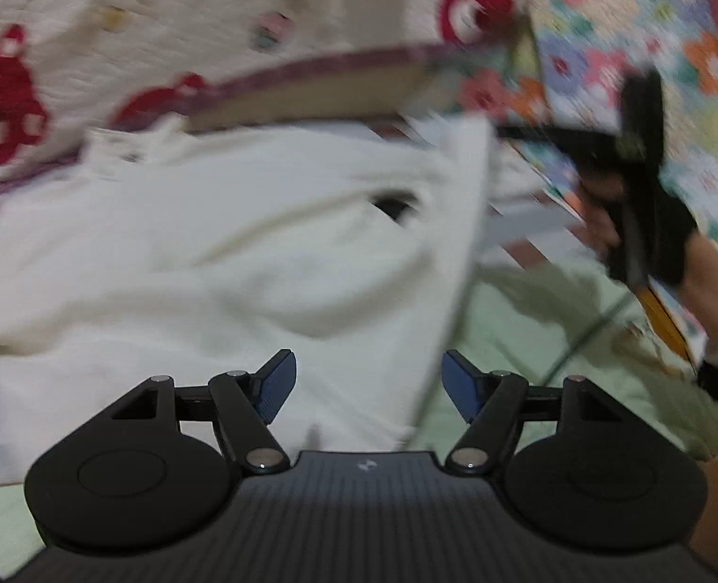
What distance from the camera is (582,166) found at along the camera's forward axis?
214 mm

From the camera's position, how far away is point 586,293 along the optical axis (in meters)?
0.424

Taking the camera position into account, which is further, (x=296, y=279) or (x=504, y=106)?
(x=504, y=106)

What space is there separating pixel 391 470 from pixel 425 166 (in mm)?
588

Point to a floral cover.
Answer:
(642,56)

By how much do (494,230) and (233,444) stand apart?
53.3cm

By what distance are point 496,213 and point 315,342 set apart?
398 millimetres

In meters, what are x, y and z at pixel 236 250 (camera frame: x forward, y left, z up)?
(0.383, 0.141, 0.047)

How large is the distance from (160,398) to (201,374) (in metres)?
0.240

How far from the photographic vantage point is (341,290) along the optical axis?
0.381 metres

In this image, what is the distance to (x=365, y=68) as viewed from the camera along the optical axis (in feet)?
1.941

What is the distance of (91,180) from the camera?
0.407 metres

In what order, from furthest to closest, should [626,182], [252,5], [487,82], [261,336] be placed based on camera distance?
[487,82]
[252,5]
[261,336]
[626,182]

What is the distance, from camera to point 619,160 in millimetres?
190

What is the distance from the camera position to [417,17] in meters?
0.536

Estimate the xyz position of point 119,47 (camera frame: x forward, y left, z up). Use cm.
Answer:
(35.8, 39.2, 38.7)

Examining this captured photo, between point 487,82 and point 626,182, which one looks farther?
point 487,82

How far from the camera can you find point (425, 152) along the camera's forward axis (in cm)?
63.1
